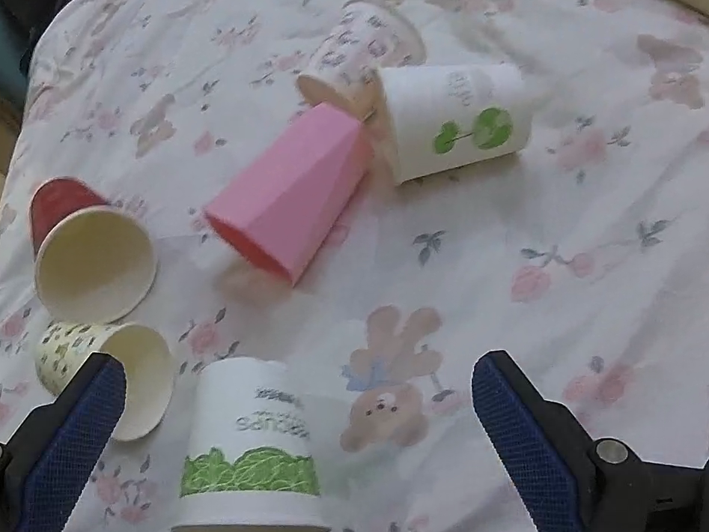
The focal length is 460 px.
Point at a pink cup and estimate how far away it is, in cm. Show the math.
Pixel: (277, 213)
Edge pixels: (256, 159), (338, 214)
Span in the image = sqrt((338 - 256)^2 + (214 - 159)^2) = 99 px
True span ≈ 5.6 cm
Distance from the camera = focal length * true span / span in the image = 460 * 5.6 / 99 = 26.0 cm
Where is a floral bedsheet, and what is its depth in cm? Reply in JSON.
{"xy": [692, 240], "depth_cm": 17.4}
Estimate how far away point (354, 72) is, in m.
0.273
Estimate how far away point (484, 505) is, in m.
0.163
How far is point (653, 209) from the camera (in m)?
0.193
